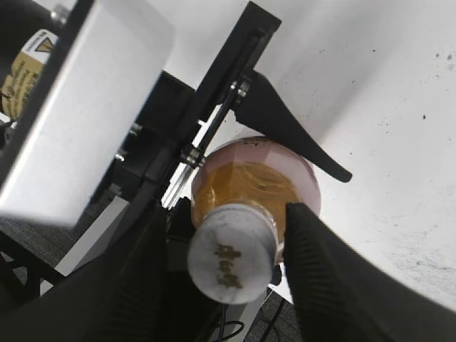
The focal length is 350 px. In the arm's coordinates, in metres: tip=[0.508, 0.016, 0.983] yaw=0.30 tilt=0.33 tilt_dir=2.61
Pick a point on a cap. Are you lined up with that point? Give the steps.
Cap: pixel (231, 260)
Going straight down, the gripper lands at: (226, 230)
Error right in the image ~ 0.003 m
Error up in the image ~ -0.008 m
Image right, in the arm's axes = (cos(yaw), sin(yaw)) = (cos(0.30), sin(0.30)) = (0.955, 0.296)
Image up, in the arm's axes = (-sin(yaw), cos(yaw)) = (-0.296, 0.955)
Move = error right * image right + error up * image up = 0.003 * (0.955, 0.296) + (-0.008) * (-0.296, 0.955) = (0.005, -0.007) m
Goal = tip + move = (0.508, 0.016) + (0.005, -0.007) = (0.513, 0.009) m
Length of the move = sqrt(0.005**2 + (-0.007)**2) = 0.009 m
Lined up (within 0.02 m)? 0.009 < 0.02, so yes
